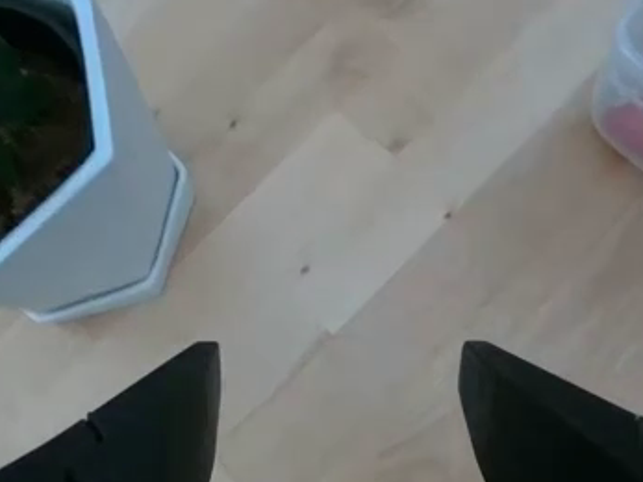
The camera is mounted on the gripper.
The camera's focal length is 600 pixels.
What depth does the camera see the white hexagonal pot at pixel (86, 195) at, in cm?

About 21.8 centimeters.

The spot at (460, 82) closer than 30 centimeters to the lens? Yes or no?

no

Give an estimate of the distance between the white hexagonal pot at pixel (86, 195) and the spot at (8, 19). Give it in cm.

Looks like 9.0 centimeters.

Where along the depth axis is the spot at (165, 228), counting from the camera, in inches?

That's 12.8 inches.

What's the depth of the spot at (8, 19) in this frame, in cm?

I'd estimate 24.4 centimeters.

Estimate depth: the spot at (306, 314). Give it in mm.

330 millimeters from the camera.

